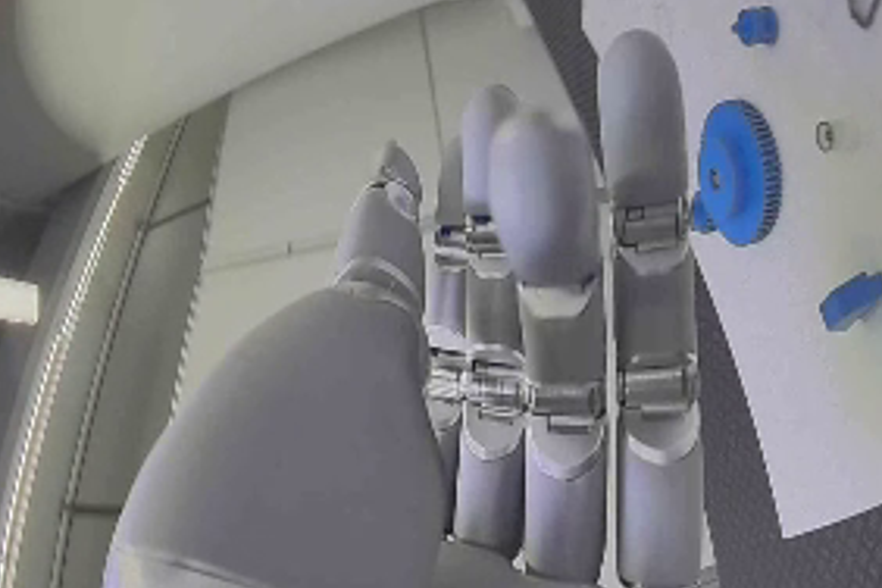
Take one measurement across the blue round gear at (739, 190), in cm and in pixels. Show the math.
Physical span ≈ 5.6 cm
Endpoints: (739, 101), (739, 245)
Span in the image = 245 − 101 = 144 px
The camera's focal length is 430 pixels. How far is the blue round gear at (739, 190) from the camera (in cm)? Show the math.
Distance from the camera = focal length × physical span ÷ span in the image = 430 × 5.6 ÷ 144 = 16.7 cm
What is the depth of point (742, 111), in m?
0.15
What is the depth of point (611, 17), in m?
0.28
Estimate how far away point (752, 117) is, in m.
0.15
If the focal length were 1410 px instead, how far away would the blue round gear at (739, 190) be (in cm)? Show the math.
Distance from the camera = focal length × physical span ÷ span in the image = 1410 × 5.6 ÷ 144 = 54.8 cm
